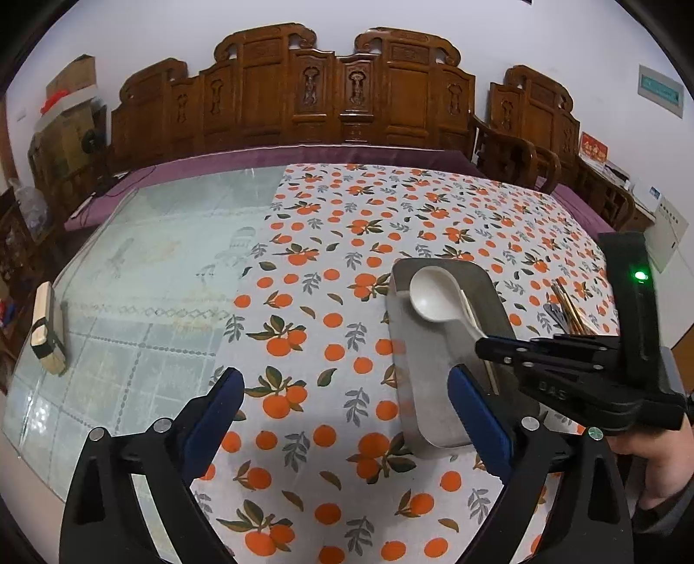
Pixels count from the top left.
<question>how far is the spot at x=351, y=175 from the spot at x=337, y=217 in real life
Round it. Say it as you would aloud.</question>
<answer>nineteen centimetres</answer>
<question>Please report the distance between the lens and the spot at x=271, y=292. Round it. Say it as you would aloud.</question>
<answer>thirty-three centimetres</answer>
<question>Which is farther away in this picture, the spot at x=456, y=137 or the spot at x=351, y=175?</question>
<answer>the spot at x=456, y=137</answer>
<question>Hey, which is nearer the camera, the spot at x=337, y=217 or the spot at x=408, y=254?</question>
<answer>the spot at x=408, y=254</answer>
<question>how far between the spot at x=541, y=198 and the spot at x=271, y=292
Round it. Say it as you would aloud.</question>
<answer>eighty-one centimetres</answer>
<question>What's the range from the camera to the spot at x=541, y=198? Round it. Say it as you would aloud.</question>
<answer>sixty-two centimetres</answer>
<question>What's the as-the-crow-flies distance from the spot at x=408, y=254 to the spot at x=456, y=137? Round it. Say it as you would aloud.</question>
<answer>one hundred eleven centimetres</answer>
